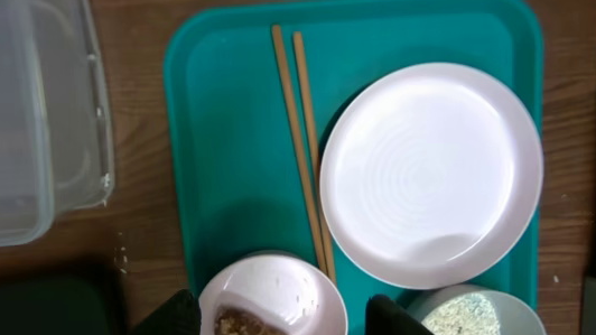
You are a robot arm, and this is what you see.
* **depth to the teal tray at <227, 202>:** 307mm
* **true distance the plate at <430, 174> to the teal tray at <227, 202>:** 175mm
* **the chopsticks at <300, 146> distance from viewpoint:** 304mm
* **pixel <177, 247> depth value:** 311mm
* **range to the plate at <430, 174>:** 317mm
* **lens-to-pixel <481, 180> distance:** 320mm
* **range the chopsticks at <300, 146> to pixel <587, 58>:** 259mm
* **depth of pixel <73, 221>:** 301mm
